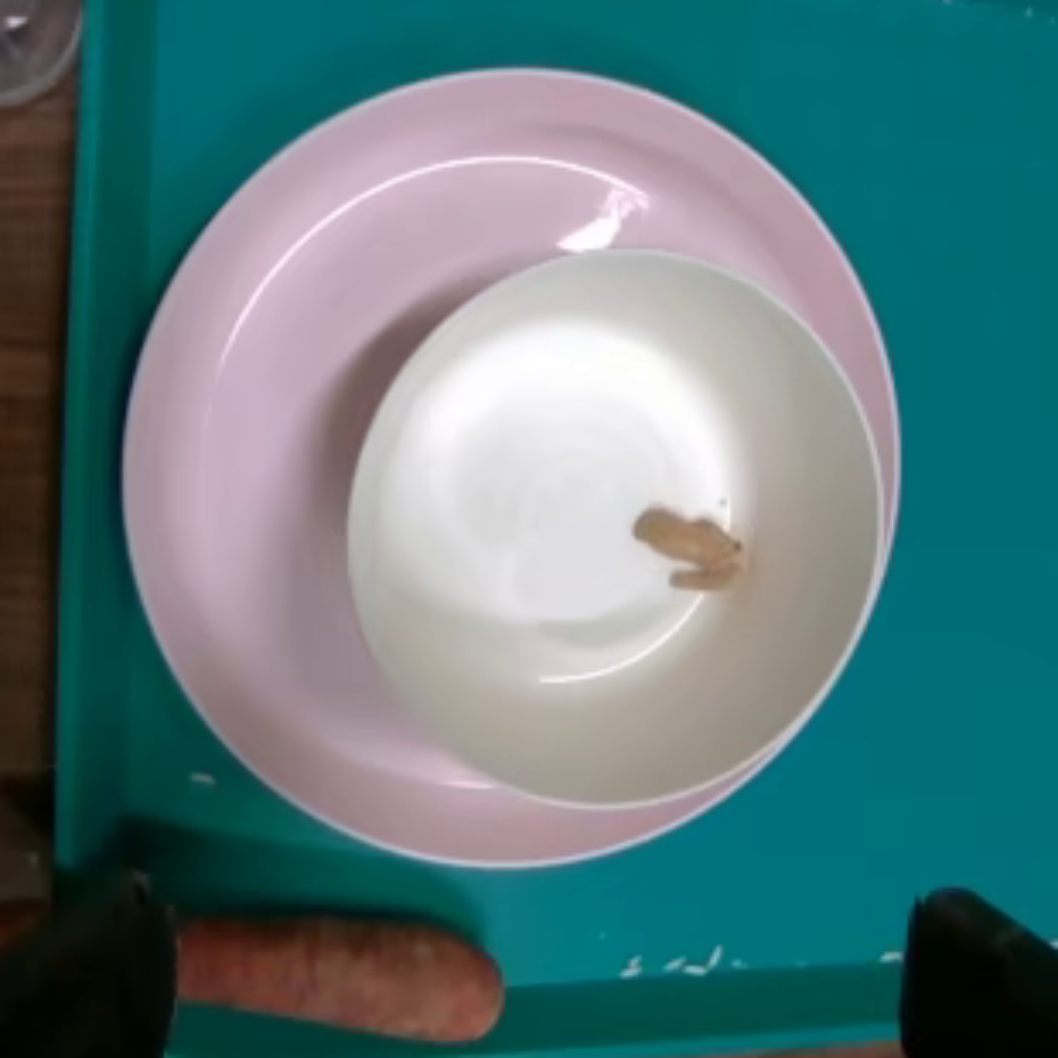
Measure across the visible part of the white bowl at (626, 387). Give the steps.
Actual span ≈ 12.1 cm
Opposite edges: (491, 777), (740, 279)
Span in the image = √((740 - 491)² + (777 - 279)²) = 557 px
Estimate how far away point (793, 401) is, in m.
0.26
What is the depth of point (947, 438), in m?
0.31
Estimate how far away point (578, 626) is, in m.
0.28
